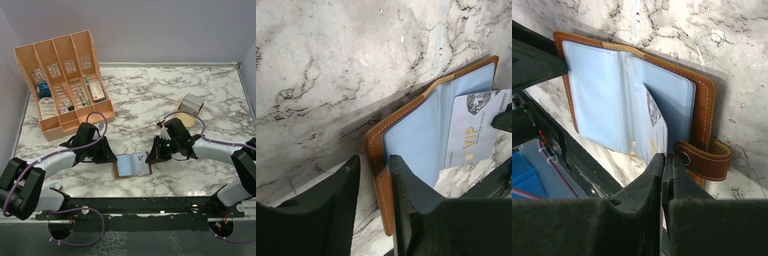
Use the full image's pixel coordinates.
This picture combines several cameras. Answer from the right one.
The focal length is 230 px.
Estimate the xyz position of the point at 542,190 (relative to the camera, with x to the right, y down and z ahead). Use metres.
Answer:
(-0.316, 0.206, 0.823)

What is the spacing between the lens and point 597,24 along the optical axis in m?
0.189

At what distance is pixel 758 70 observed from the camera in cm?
10.2

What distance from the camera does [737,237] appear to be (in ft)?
0.095

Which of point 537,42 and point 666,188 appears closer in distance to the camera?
point 666,188

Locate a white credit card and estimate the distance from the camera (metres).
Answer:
(656, 130), 0.158 metres

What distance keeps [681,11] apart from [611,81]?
0.083 meters

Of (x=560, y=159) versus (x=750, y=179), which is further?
(x=560, y=159)

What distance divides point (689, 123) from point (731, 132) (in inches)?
0.99

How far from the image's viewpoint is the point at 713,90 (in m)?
0.123

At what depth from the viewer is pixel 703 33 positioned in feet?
0.388

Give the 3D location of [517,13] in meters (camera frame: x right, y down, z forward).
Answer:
(-0.151, -0.143, 0.317)

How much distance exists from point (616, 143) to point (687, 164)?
0.098m

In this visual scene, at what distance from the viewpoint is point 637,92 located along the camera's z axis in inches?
6.92

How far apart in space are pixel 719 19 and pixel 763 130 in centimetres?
6.1

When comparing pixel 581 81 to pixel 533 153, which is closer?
pixel 581 81

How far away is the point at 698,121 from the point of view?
0.137 metres

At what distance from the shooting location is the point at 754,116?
0.374ft
